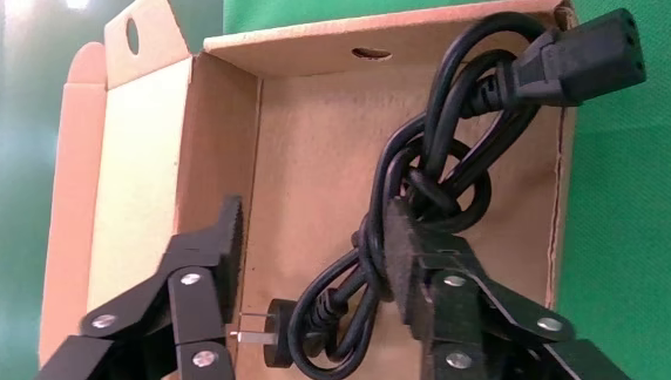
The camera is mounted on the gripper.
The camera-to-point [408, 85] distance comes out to 9.6 in.
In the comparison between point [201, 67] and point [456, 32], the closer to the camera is point [456, 32].
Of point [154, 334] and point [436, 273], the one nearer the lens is point [154, 334].
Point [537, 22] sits 6.8 in from the camera.
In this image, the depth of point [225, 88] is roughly 10.6 in.
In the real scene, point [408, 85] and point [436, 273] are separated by 5.4 in, point to point.
